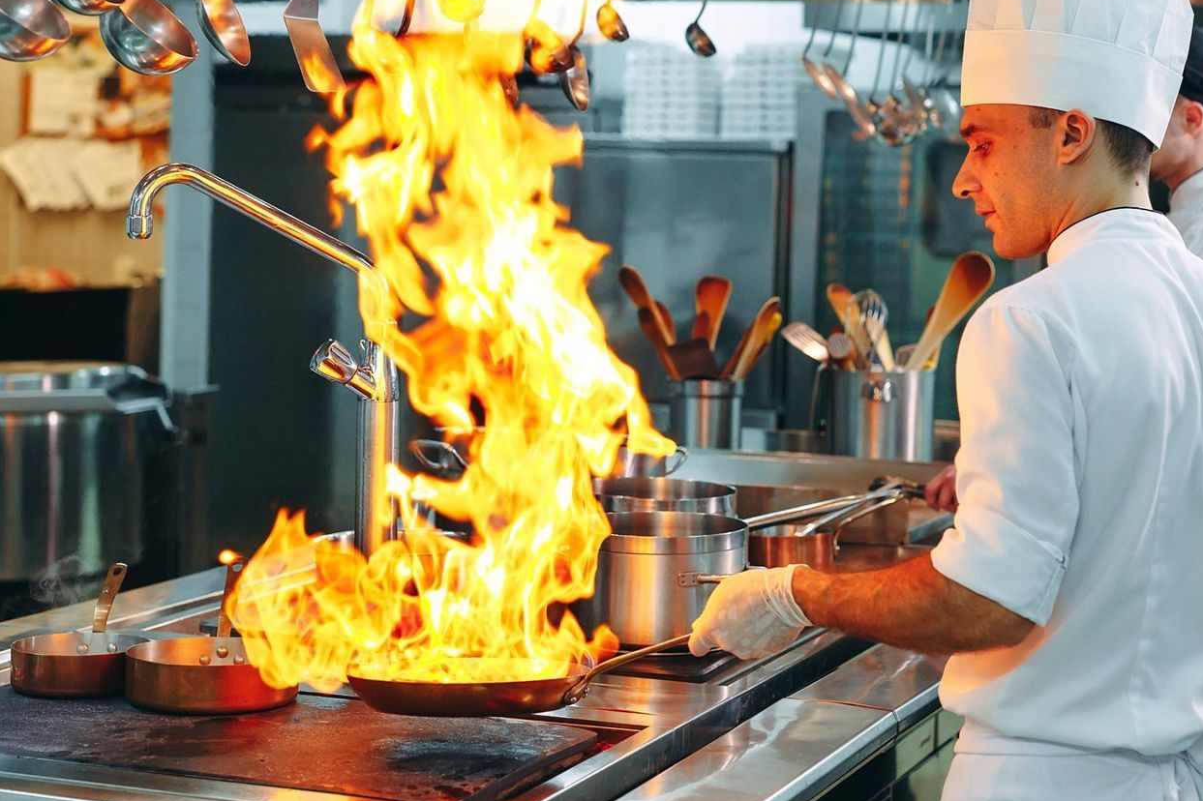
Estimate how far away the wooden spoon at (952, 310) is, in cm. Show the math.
Opposite edges: (980, 251), (919, 370)
Real span across the line of sight ≈ 28.8 cm
Span in the image = √((980 - 919)² + (370 - 251)²) = 134 px
Focal length ≈ 1910 px
Depth = focal length × real span / span in the image = 1910 × 28.8 / 134 = 410.5 cm
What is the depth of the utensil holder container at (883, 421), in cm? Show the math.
Opposite edges: (831, 415), (933, 415)
Real span across the line of sight ≈ 21.3 cm
Span in the image = 933 - 831 = 102 px
Depth = focal length × real span / span in the image = 1910 × 21.3 / 102 = 398.9 cm
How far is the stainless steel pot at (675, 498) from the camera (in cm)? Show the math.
Opposite edges: (595, 493), (736, 497)
Real span across the line of sight ≈ 19.3 cm
Span in the image = √((736 - 595)² + (497 - 493)²) = 141 px
Depth = focal length × real span / span in the image = 1910 × 19.3 / 141 = 261.4 cm
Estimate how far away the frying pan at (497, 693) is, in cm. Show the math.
Opposite edges: (348, 684), (687, 643)
Real span across the line of sight ≈ 33.1 cm
Span in the image = √((687 - 348)² + (684 - 643)²) = 341 px
Depth = focal length × real span / span in the image = 1910 × 33.1 / 341 = 185.4 cm
